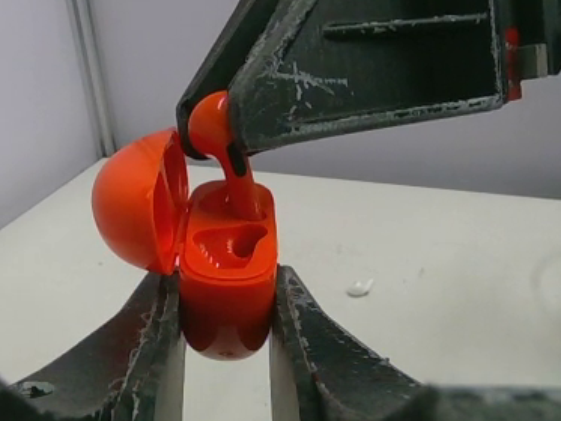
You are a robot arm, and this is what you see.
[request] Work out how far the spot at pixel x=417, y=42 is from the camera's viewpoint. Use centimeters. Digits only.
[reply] 15.9
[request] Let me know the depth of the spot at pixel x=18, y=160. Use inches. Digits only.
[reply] 31.6
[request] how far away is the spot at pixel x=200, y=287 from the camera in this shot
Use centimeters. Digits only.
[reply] 11.6
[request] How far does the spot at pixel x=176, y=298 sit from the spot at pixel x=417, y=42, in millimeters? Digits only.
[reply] 94
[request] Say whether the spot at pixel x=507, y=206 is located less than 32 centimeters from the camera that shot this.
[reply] no
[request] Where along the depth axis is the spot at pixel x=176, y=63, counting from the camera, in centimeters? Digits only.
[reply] 88.3
